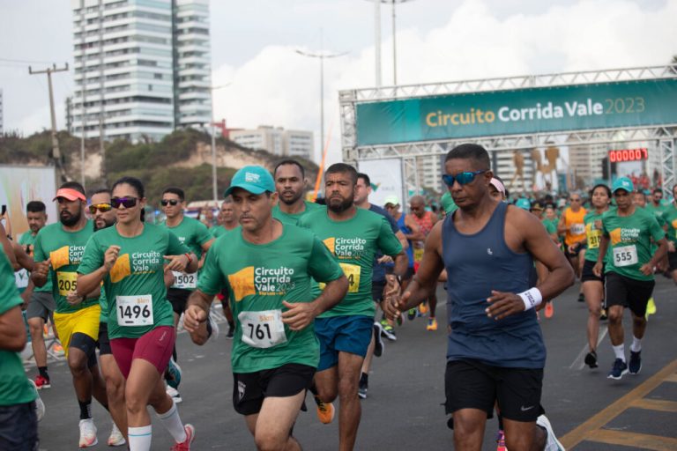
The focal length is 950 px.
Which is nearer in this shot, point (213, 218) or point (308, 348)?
point (308, 348)

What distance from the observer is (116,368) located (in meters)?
6.89

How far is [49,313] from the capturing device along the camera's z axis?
10375mm

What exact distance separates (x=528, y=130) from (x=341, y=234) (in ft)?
80.2

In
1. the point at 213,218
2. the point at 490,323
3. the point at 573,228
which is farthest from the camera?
the point at 213,218

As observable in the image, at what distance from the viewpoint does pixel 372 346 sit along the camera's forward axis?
349 inches

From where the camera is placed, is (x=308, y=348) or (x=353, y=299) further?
(x=353, y=299)

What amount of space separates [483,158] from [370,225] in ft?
7.59

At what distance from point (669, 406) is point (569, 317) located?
724 centimetres

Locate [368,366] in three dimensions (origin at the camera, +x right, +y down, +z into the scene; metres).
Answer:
(0.30, 1.41, 9.49)

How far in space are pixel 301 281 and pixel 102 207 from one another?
289 cm

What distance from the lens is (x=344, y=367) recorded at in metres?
6.93

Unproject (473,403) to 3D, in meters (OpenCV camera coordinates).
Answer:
(0.72, 0.95, 5.07)

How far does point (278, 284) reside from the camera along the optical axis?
5406mm

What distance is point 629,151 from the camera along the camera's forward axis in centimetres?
4409

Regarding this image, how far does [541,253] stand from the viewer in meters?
5.19

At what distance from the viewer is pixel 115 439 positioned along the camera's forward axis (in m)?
7.75

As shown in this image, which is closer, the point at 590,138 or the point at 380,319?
the point at 380,319

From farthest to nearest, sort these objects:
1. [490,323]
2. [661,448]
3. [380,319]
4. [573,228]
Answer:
[573,228] → [380,319] → [661,448] → [490,323]

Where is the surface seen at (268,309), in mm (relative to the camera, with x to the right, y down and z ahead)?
(-394, 474, 5371)

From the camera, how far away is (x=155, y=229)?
23.5ft

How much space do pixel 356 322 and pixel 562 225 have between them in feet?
42.5

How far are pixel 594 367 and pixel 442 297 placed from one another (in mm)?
9629
